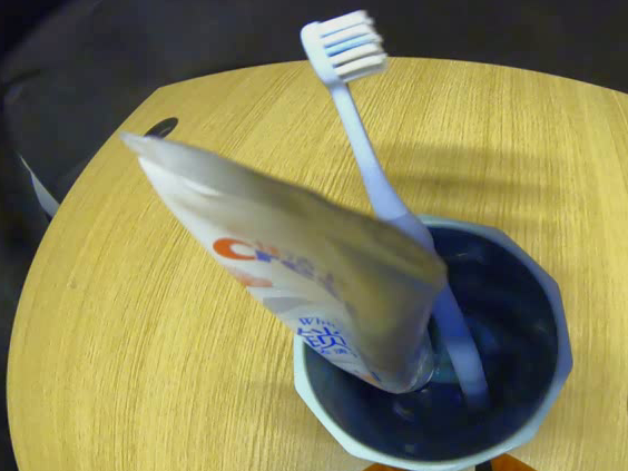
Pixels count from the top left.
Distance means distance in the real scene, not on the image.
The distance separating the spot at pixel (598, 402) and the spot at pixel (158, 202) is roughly 0.426 m.
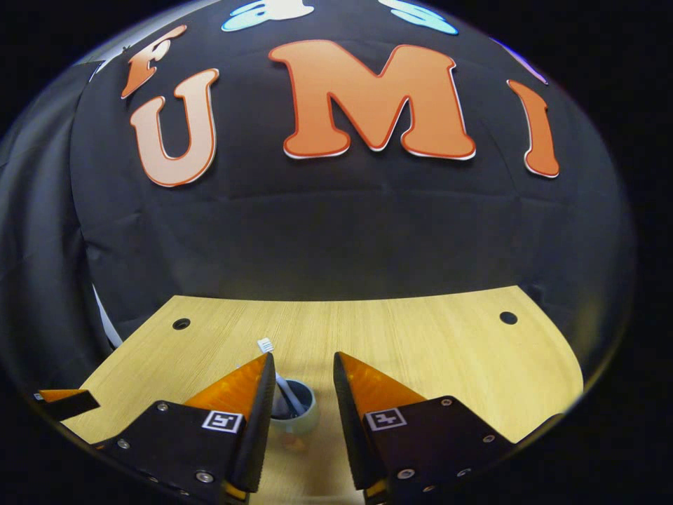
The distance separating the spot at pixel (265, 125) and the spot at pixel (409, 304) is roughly 0.564 m.
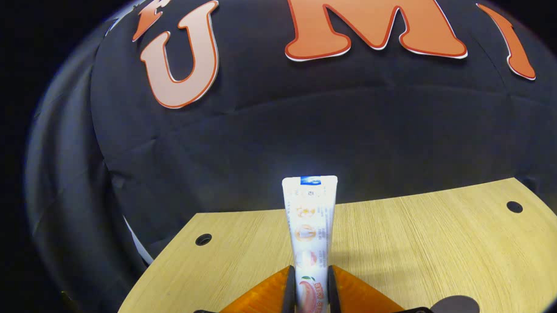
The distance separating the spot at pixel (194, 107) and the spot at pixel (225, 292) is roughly 0.487 m.
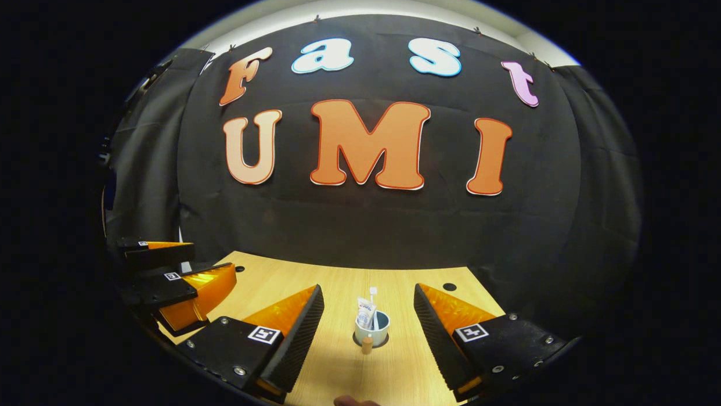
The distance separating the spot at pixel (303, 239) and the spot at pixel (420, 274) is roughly 0.495 m.
